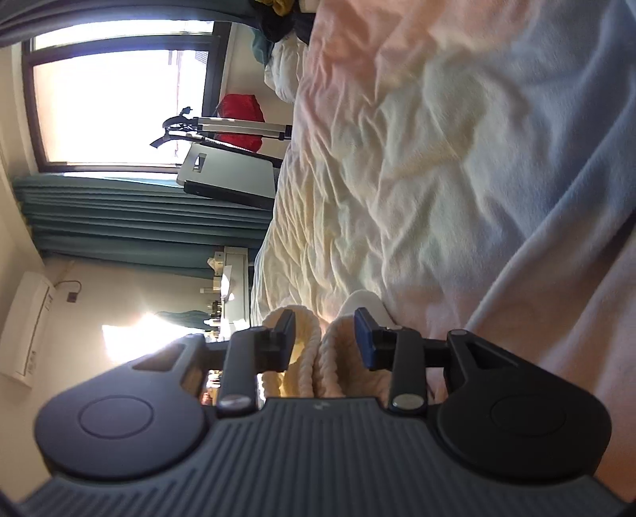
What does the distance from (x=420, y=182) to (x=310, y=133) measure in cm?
21.3

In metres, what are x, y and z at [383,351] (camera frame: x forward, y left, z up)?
(0.092, -0.020, -0.035)

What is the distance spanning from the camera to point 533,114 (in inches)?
3.86

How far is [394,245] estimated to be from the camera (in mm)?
213

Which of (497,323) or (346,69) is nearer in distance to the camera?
(497,323)

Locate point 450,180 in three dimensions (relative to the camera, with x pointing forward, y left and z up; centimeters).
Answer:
(15.9, -7.4, 3.8)

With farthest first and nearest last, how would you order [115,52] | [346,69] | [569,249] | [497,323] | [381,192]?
1. [115,52]
2. [346,69]
3. [381,192]
4. [497,323]
5. [569,249]

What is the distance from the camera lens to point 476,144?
13.8 cm

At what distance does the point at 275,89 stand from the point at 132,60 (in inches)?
38.06

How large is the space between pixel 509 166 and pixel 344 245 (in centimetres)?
19.8

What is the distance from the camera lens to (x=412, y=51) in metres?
0.18

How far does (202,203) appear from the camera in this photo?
5.460 feet

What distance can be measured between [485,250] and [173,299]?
215.1 centimetres

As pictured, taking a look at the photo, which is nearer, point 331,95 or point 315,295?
point 331,95

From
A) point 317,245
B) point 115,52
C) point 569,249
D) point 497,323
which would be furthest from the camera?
point 115,52

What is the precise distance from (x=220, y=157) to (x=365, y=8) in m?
0.93

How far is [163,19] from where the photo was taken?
0.81 metres

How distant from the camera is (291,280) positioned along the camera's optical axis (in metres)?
0.48

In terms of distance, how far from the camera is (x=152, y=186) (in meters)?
1.50

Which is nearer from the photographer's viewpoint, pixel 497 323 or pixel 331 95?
pixel 497 323

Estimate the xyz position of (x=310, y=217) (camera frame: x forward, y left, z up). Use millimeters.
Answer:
(393, 17, 38)

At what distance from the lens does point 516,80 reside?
0.11 m

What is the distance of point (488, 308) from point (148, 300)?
2200 mm
